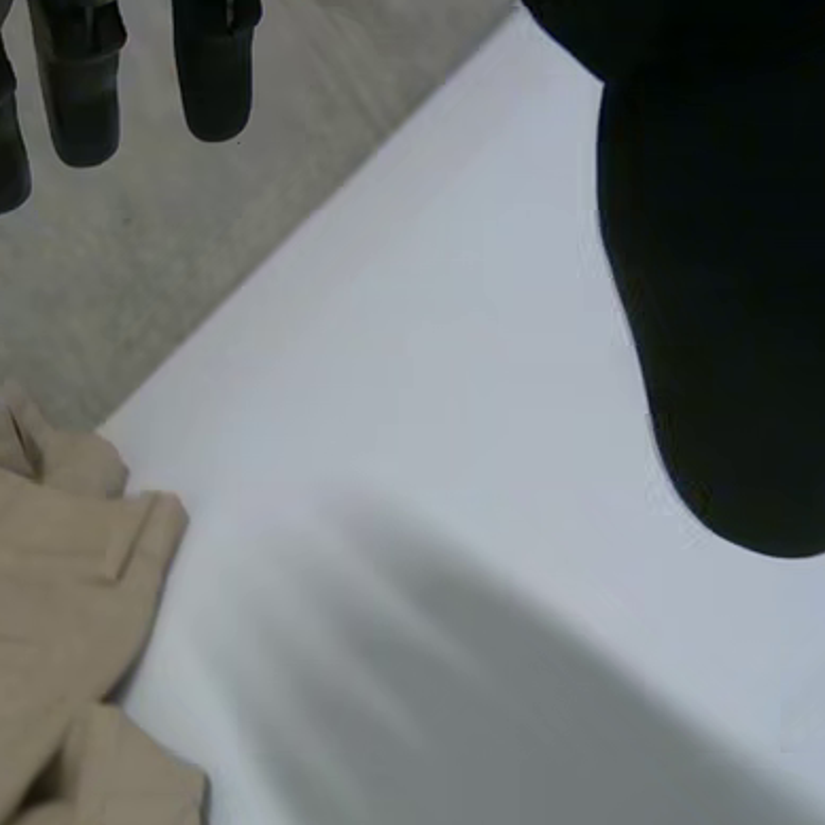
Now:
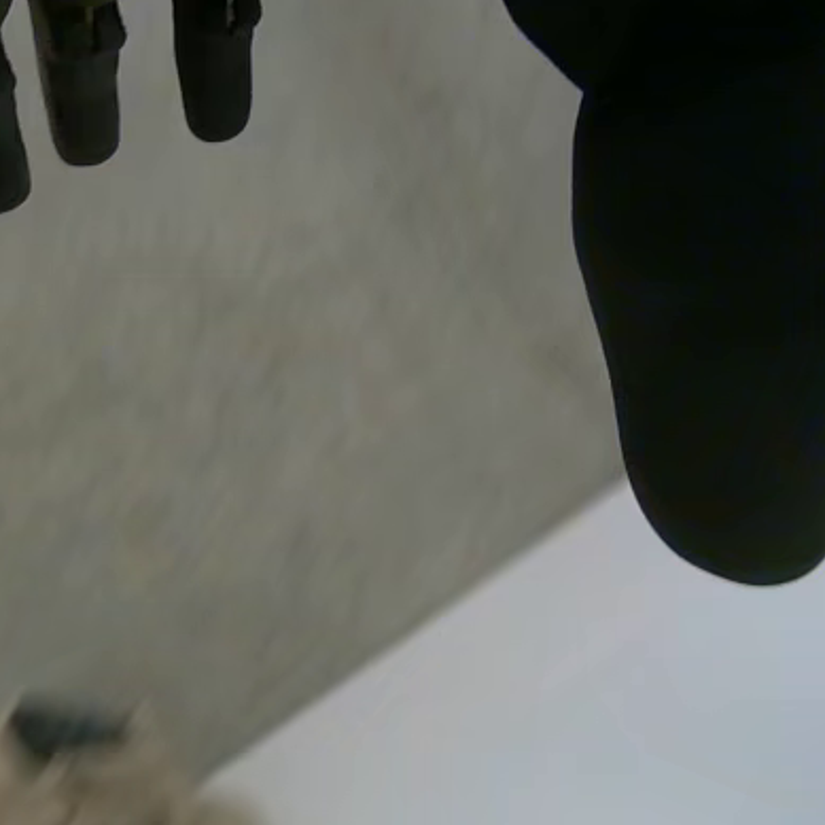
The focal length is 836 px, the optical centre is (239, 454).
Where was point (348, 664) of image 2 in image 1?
[193, 315]
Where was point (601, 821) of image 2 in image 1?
[327, 377]
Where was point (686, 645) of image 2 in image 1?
[413, 236]
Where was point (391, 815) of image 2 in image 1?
[205, 414]
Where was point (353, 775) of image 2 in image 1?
[187, 395]
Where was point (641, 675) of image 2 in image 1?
[379, 267]
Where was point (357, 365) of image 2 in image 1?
[143, 36]
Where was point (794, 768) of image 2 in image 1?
[444, 307]
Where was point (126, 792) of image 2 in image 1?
out of view
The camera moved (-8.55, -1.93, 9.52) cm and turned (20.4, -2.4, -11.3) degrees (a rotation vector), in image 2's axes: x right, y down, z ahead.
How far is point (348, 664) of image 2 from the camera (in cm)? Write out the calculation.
In image 1: (193, 315)
Lens distortion: small
Without the rotation = (193, 315) rotated by (-20.4, 2.4, 11.3) degrees = (227, 611)
Parallax in x = 227 − 348 = -121 px
Pixels from centre = 227 − 239 = -12 px
Depth = (focal length × move right − pixels from centre × move ahead) / parallax = (836 × (-8.55) − (-12) × 9.52) / (-121) = (-7147.8 − (-114.24)) / (-121) = -7033.56 / (-121) = 58.1 cm
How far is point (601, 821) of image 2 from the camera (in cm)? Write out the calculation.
In image 1: (327, 377)
Lens distortion: small
Without the rotation = (327, 377) rotated by (-20.4, 2.4, 11.3) degrees = (350, 702)
Parallax in x = 350 − 601 = -251 px
Pixels from centre = 350 − 239 = 111 px
Depth = (focal length × move right − pixels from centre × move ahead) / parallax = (836 × (-8.55) − 111 × 9.52) / (-251) = (-7147.8 − 1056.72) / (-251) = -8204.52 / (-251) = 32.7 cm
